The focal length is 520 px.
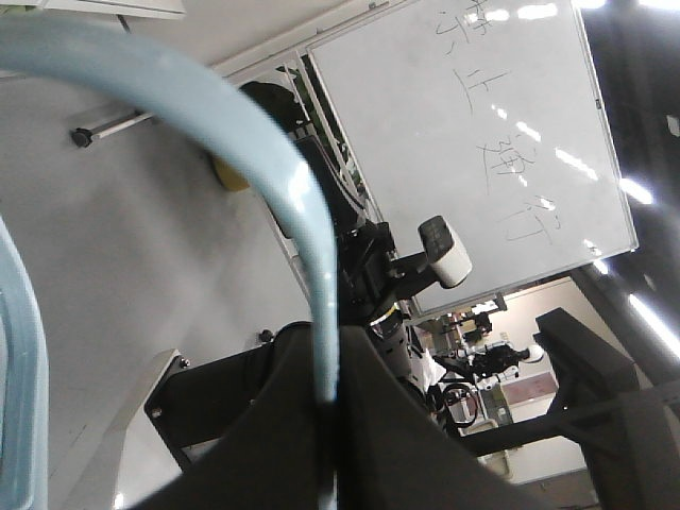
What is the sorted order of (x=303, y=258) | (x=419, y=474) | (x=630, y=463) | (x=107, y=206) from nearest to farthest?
(x=419, y=474) < (x=303, y=258) < (x=630, y=463) < (x=107, y=206)

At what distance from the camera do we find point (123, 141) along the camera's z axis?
2.02 m

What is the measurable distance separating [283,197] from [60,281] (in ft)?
5.12

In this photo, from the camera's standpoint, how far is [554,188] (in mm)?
1968

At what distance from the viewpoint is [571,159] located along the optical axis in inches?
75.77

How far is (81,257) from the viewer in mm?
1565

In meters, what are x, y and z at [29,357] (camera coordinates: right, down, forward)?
(-0.124, 0.051, 0.223)

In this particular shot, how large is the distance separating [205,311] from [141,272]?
0.39 metres

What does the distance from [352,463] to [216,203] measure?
257.6 centimetres

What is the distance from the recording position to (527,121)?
1879mm

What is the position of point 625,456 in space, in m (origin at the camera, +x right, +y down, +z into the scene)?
(0.751, 0.554, 1.321)

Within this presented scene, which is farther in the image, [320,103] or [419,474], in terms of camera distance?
[320,103]

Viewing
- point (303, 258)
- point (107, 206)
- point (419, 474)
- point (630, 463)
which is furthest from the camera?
point (107, 206)

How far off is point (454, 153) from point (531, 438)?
3.212 ft

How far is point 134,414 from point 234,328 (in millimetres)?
1884

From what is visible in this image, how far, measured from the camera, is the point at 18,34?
7.1cm

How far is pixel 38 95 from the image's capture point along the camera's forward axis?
5.418 ft

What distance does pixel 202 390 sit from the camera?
487 mm

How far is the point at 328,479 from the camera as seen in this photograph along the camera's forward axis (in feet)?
0.29

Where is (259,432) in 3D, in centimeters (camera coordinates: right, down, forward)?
(-0.9, 2.8, 7.5)

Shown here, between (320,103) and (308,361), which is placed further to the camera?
(320,103)

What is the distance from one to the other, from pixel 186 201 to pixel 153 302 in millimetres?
620

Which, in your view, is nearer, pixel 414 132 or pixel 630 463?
pixel 630 463
